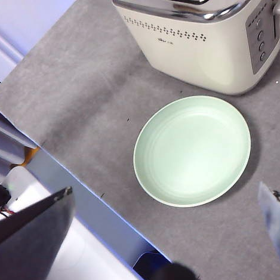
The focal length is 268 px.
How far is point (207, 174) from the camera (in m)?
0.423
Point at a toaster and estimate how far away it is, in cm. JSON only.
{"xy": [212, 41], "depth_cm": 36.1}
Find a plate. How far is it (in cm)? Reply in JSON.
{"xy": [192, 149], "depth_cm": 45.4}
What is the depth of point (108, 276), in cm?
41.3
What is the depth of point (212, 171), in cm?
42.2
